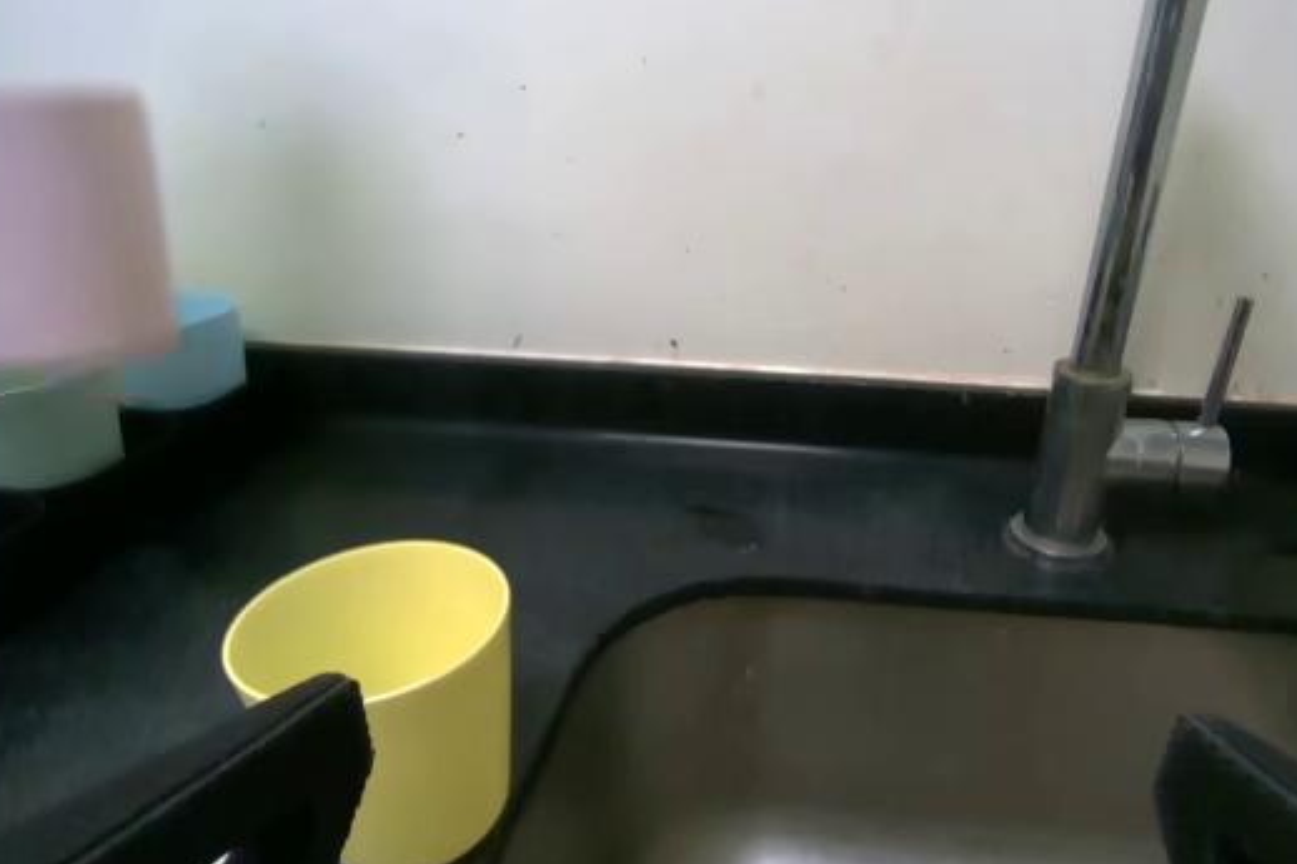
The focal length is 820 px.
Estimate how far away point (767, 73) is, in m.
0.451
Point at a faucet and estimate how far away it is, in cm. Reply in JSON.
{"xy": [1102, 444], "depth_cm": 40.6}
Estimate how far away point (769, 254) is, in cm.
49.5
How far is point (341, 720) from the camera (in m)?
0.092
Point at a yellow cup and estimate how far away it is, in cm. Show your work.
Location: (391, 614)
Edges: (325, 560), (489, 827)
Apparent size = √((489 − 325)² + (827 − 560)²) = 313 px
Physical size ≈ 10.2 cm
Distance = focal length × physical size / apparent size = 820 × 10.2 / 313 = 26.7 cm
